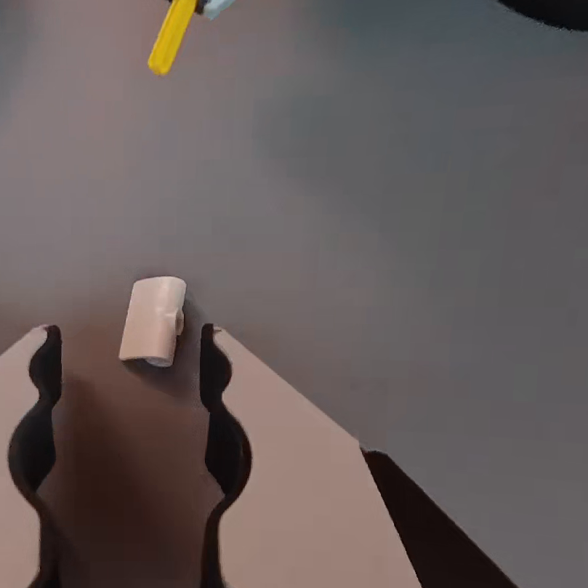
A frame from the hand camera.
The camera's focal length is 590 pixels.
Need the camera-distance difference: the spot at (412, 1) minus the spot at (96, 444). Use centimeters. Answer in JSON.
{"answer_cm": 9.7}
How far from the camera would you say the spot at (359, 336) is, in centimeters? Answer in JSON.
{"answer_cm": 17.7}
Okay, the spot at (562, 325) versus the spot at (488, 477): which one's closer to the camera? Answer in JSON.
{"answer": "spot at (488, 477)"}
